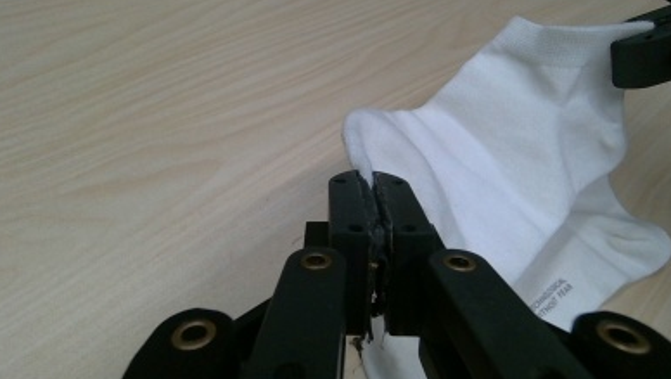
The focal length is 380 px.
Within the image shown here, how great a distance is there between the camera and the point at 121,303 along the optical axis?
0.149 meters

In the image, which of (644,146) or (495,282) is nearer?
(495,282)

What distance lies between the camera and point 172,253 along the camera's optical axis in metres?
0.164

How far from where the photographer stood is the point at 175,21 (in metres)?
0.251

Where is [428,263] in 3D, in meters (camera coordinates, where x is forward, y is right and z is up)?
(0.070, 0.017, -0.014)

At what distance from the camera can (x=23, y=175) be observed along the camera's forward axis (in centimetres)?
17.2

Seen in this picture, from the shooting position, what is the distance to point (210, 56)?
0.779 feet

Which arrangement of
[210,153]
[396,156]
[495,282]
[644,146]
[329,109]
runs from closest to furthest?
1. [495,282]
2. [396,156]
3. [210,153]
4. [329,109]
5. [644,146]

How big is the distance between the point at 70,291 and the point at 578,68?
23.2 centimetres

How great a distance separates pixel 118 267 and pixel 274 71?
0.477 ft

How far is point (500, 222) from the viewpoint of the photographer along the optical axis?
147mm

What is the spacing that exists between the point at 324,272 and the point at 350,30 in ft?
0.821

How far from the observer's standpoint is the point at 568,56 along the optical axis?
16.2 cm

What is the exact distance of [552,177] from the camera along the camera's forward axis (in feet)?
0.531

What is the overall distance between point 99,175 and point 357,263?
15.6cm

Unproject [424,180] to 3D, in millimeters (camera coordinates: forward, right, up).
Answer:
(136, 32, 3)

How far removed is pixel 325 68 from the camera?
250 millimetres

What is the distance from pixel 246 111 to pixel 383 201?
14.9cm

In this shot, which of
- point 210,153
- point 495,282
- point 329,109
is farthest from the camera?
point 329,109

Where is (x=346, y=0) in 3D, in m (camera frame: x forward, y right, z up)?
(0.300, 0.009, 0.152)

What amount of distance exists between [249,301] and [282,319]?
0.356 feet

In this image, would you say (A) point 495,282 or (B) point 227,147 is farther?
(B) point 227,147

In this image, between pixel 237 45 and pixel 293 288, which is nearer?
pixel 293 288
